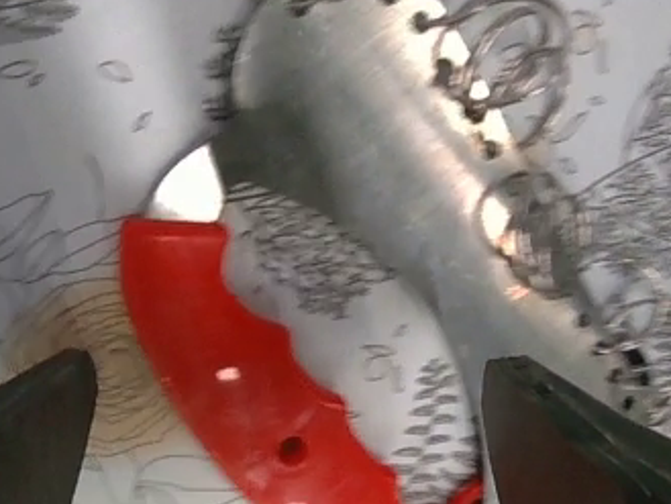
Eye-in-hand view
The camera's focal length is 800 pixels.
- From where this photo was taken, how far away is the spot at (514, 82) in cm?
- Around 16.7 cm.
- Let me know the depth of the spot at (121, 286). (Unit: cm)
- Close to 14.7 cm.
- The spot at (359, 72) closer than 20 cm to the lens?
- Yes
- Quick one: depth of the spot at (415, 192) in cm?
- I'd say 16.6 cm.
- please estimate depth for the spot at (667, 286)
(Unit: cm)
- Approximately 20.2 cm.
- Depth reading at the spot at (178, 498) in cm?
- Maybe 16.6 cm.
- How far from the camera would you say the spot at (531, 188) is in cm?
- About 17.6 cm.
